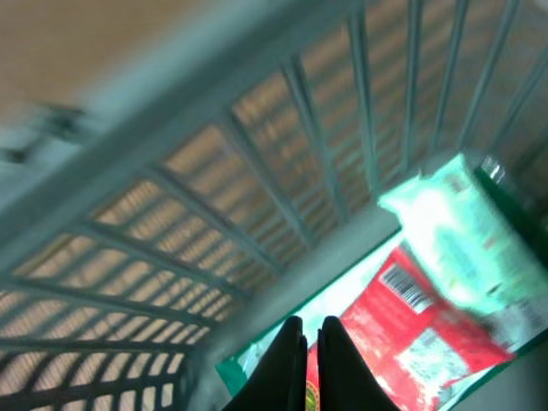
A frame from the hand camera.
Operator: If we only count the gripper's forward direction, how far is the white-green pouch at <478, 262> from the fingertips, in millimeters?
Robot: Approximately 169 millimeters
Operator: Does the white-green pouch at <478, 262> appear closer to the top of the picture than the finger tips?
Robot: Yes
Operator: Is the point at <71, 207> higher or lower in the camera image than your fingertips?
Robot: Higher
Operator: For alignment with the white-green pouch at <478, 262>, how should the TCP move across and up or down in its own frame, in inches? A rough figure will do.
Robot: 5 inches right, 4 inches down
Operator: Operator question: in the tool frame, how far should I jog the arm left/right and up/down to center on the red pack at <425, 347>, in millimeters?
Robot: 89 millimeters right, 147 millimeters down
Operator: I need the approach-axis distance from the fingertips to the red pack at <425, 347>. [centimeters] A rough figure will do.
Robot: Approximately 13 centimeters
